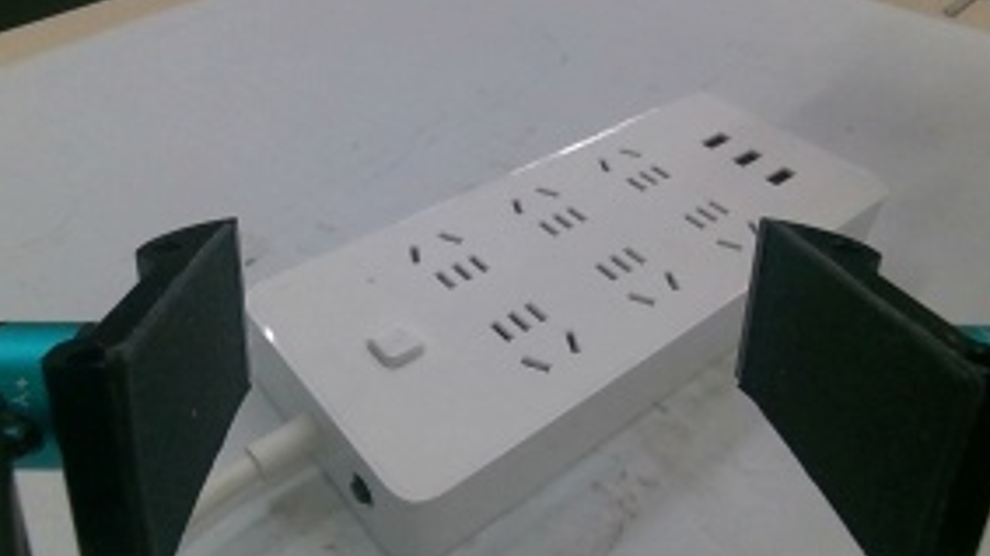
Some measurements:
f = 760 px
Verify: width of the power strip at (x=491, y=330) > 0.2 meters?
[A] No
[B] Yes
A
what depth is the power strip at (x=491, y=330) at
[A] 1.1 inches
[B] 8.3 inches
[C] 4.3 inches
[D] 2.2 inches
B
